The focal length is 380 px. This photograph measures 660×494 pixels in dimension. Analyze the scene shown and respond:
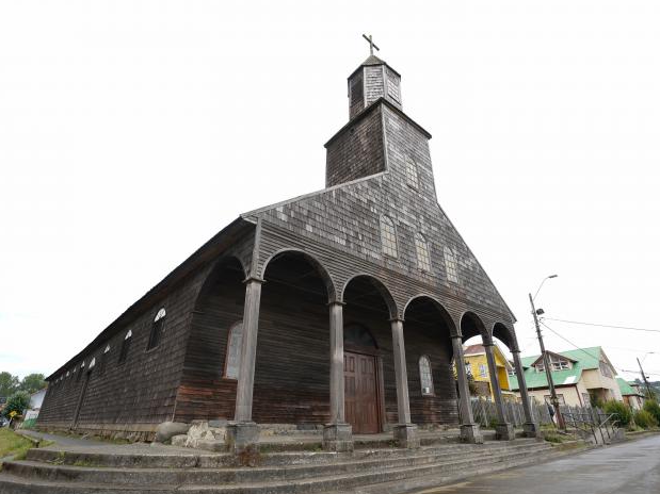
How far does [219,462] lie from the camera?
6264 mm

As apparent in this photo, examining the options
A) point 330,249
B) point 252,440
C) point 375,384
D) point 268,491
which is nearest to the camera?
point 268,491

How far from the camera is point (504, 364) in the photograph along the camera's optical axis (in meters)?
39.7

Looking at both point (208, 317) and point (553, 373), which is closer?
point (208, 317)

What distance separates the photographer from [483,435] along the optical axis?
12604mm

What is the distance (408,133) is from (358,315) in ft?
29.0

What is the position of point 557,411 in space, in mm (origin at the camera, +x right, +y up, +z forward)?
(11368, -8235, 18935)

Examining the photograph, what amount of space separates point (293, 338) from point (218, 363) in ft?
8.00

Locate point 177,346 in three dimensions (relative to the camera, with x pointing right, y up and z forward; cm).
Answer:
(-422, -275, 1044)

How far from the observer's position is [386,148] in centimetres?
1529

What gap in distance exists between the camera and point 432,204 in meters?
15.6

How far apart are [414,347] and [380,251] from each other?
19.2 ft

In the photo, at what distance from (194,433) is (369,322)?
7079mm

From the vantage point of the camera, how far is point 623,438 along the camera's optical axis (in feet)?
71.9

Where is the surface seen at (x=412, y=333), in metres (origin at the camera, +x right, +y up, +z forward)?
(3.42, -3.61, 15.73)

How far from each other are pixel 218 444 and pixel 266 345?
4.09 meters

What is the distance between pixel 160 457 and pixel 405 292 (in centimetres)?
784

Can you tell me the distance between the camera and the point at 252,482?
5958mm

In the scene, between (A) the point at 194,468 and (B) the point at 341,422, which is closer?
(A) the point at 194,468

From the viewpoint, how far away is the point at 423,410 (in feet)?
48.5

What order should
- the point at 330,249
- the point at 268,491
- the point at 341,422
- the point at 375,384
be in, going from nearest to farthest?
the point at 268,491
the point at 341,422
the point at 330,249
the point at 375,384

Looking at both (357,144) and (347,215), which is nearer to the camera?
(347,215)

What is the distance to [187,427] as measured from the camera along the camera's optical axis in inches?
355
